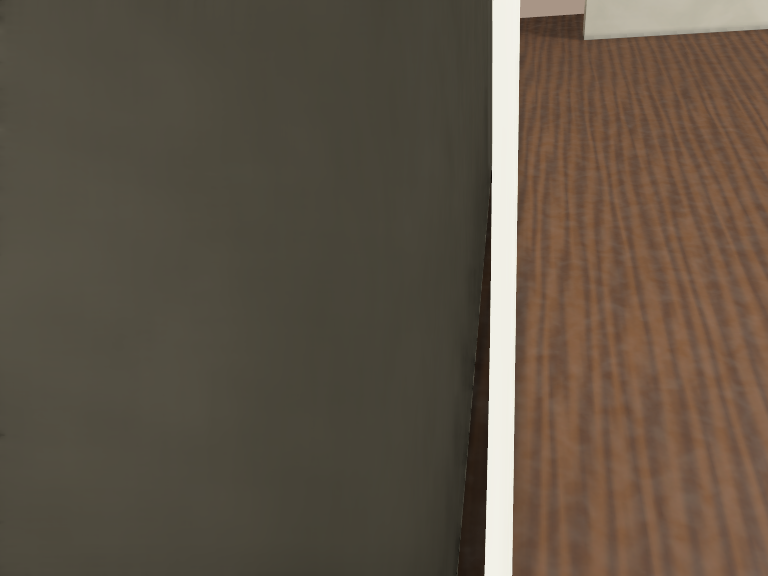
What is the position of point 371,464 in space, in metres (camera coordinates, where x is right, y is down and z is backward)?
(-0.009, 0.127, -0.469)

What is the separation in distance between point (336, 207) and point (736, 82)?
312.0cm

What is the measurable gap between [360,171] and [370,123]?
0.047 metres

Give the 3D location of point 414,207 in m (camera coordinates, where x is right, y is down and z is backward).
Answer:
(0.030, -0.080, -0.649)

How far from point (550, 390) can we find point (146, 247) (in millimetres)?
1450

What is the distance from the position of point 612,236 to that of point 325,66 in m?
1.837

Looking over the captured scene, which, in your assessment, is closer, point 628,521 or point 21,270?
point 21,270

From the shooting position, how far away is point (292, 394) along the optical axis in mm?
301

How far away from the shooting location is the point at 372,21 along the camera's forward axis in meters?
0.454

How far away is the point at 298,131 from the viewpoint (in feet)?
0.998

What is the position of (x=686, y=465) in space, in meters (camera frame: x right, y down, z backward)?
(0.616, 0.362, -1.326)

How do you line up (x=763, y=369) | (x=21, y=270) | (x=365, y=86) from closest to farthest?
(x=21, y=270)
(x=365, y=86)
(x=763, y=369)

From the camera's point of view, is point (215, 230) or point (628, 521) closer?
point (215, 230)

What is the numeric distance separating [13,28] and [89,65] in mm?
24

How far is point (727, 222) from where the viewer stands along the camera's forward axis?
2.018 meters

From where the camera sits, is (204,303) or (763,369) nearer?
(204,303)

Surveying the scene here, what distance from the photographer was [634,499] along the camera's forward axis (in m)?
1.276

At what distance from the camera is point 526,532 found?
48.99 inches

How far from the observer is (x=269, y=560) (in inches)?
10.83

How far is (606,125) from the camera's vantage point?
268.7cm

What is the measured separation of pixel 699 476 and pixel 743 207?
1.126 m

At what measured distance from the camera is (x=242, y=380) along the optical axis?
245 millimetres

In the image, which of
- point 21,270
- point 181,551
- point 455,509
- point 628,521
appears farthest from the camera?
point 628,521
